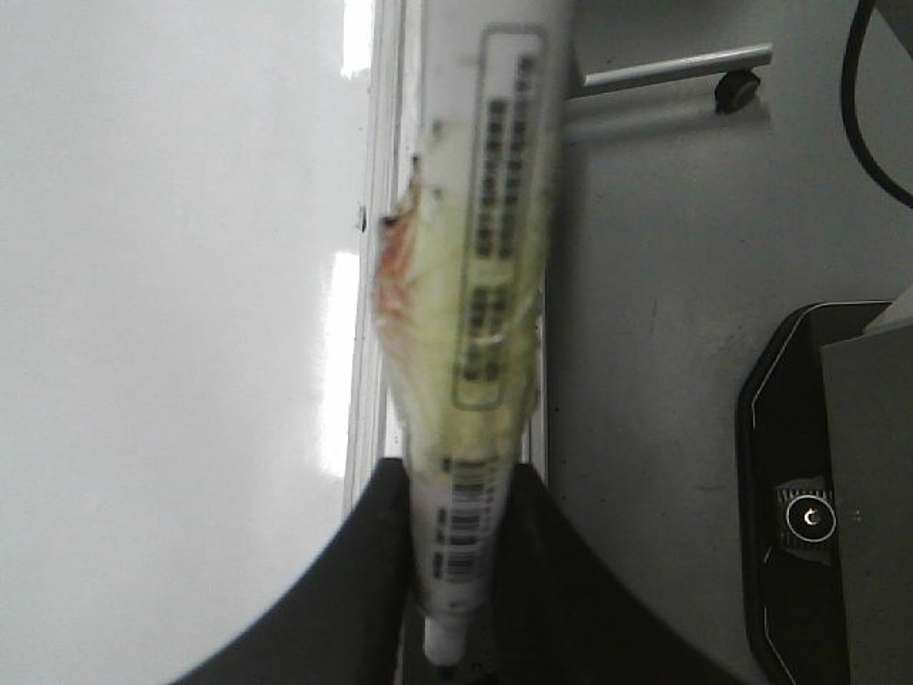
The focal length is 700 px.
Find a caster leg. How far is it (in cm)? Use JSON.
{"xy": [733, 90], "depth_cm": 111.6}
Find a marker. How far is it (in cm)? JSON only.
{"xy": [480, 284], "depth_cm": 7.6}
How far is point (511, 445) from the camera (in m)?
0.09
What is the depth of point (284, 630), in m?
0.07
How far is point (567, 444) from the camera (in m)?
1.04
